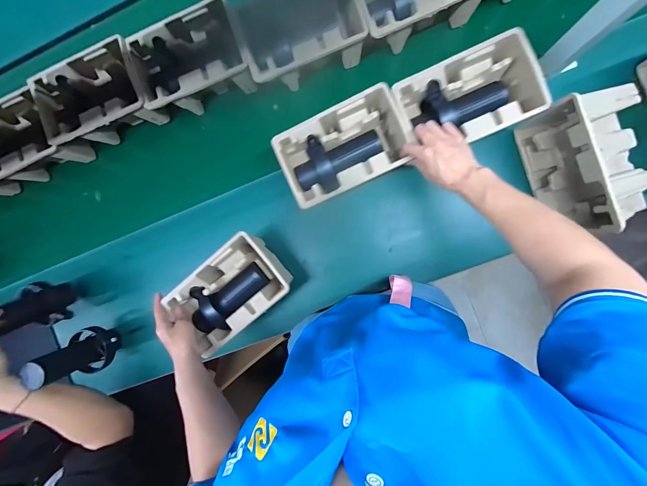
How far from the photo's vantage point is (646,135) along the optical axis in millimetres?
549

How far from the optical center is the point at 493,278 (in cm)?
120.2

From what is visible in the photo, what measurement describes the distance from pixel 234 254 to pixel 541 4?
2.704 ft

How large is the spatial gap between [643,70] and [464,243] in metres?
0.455

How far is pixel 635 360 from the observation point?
18.9cm

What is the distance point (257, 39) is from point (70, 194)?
0.686 m

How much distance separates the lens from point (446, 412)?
0.190 m

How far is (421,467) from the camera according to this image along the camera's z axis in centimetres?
16.8

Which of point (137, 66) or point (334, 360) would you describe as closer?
point (334, 360)

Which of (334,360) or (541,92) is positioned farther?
(541,92)

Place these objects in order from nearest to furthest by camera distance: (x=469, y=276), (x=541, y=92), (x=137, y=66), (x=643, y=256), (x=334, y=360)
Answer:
(x=334, y=360), (x=541, y=92), (x=137, y=66), (x=643, y=256), (x=469, y=276)

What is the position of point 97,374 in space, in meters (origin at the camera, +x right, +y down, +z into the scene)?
(-0.538, 0.313, 0.666)

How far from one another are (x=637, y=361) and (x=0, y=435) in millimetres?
1162

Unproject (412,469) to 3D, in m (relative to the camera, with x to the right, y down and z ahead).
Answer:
(0.053, 0.135, 0.168)

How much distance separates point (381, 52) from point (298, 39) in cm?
18.7

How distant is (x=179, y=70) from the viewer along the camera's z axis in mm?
544

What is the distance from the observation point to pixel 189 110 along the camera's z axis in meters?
0.617

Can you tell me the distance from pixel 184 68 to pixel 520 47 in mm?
605

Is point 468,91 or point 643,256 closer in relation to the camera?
point 468,91

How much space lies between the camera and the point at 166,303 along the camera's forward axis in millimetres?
547

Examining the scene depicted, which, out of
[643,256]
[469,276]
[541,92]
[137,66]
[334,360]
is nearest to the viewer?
[334,360]

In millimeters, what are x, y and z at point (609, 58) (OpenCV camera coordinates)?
(555, -359, 544)

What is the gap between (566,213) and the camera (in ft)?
1.758
